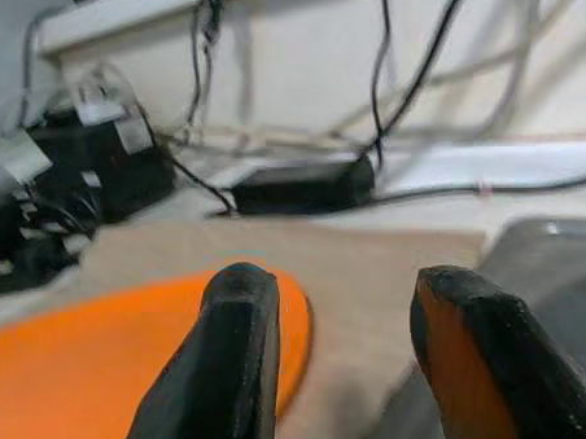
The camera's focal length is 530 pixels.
Of the two, the spot at [546, 220] and the spot at [328, 377], the one nearest the camera is the spot at [328, 377].
Along the camera's viewing axis, the spot at [399, 268] is 32.3 centimeters out.
The distance of the spot at [381, 303] from the spot at [226, 121] is about 36.1 centimeters.
